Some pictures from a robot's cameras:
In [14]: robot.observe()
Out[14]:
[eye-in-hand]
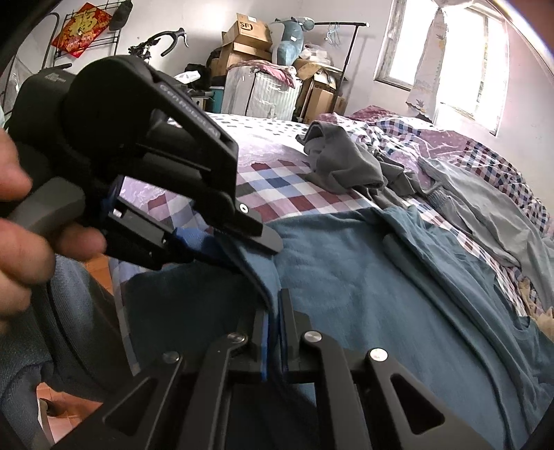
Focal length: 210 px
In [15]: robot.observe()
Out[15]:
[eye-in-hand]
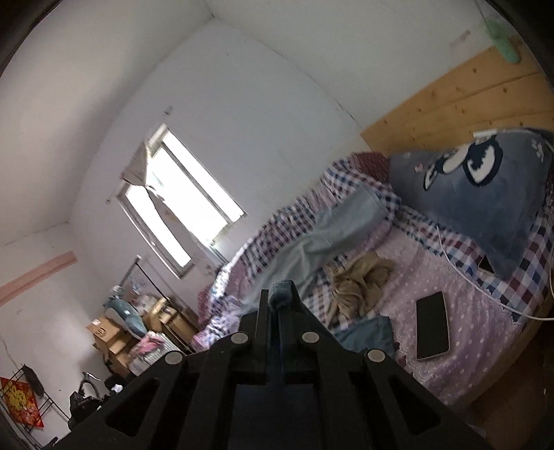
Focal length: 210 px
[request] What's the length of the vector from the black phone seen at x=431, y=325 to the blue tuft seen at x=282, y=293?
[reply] 441 mm.
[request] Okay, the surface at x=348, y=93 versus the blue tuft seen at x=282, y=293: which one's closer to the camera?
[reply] The blue tuft seen at x=282, y=293.
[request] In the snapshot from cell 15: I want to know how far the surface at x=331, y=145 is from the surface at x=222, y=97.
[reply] 990 mm.
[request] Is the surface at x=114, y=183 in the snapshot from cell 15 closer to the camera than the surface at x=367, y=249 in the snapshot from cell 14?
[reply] No.
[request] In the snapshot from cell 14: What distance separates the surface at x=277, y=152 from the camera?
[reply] 337 mm.
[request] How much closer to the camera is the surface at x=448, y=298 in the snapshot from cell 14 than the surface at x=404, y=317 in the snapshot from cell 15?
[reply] 285 mm.
